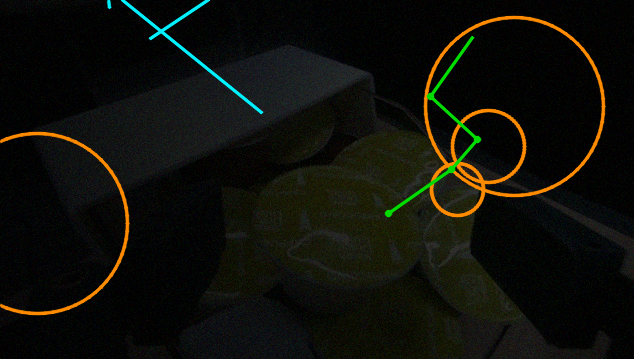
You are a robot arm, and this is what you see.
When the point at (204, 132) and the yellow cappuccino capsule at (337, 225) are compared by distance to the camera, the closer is the yellow cappuccino capsule at (337, 225).
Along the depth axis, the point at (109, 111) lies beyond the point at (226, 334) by 4.0cm.
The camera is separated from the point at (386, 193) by 11.2cm.
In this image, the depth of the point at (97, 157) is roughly 11.2cm.
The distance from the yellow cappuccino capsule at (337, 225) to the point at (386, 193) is 2.5cm.
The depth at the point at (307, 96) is 14.5cm.
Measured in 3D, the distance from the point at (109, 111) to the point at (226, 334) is 10.5cm.
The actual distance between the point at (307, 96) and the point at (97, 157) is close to 8.4cm.
